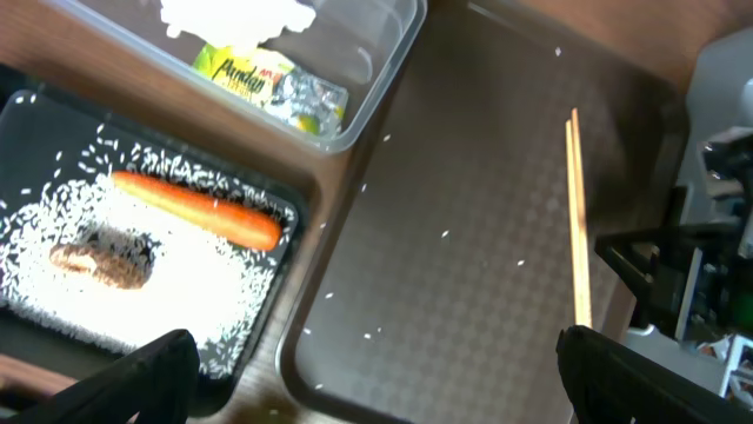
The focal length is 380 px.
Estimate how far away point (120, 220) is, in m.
0.31
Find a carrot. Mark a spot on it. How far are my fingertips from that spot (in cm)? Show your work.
Where the fingertips would meet: at (375, 348), depth ≈ 9.5 cm
Carrot: at (237, 223), depth ≈ 30.2 cm
Forward = object depth - fingertip depth = 30.2 - 9.5 = 20.7 cm
Right of the fingertips ≈ -11.1 cm
Down from the fingertips ≈ -2.5 cm
Straight-line distance = √(forward² + right² + down²) = √(20.7² + (-11.1)² + (-2.5)²) = 23.6 cm
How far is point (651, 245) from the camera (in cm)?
28.7
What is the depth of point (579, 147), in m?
0.37
